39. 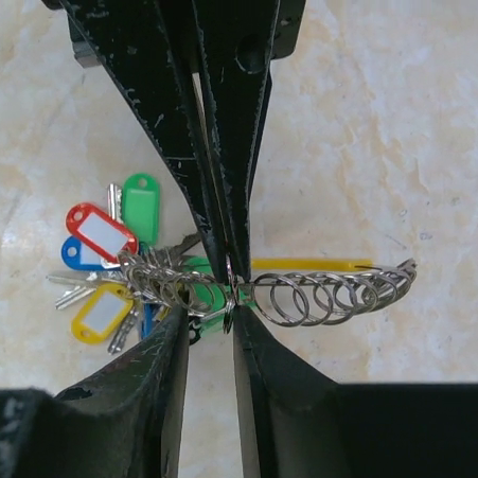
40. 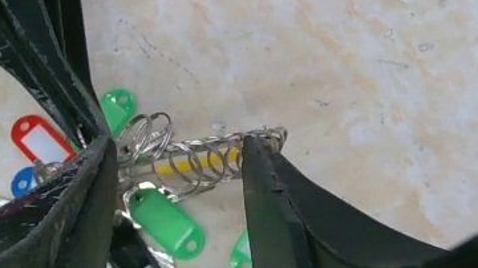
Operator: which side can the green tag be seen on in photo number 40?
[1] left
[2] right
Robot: 1
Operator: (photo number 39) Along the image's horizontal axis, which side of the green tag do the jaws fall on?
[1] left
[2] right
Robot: 2
